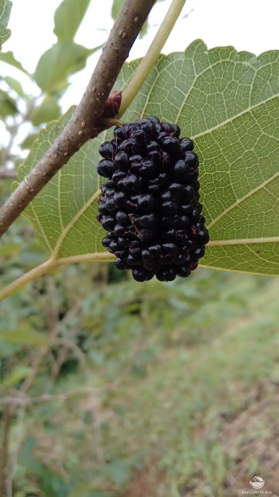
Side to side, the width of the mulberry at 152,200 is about 0.017 metres.
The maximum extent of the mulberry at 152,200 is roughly 0.027 metres.
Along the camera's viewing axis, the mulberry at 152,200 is 0.076 metres out.
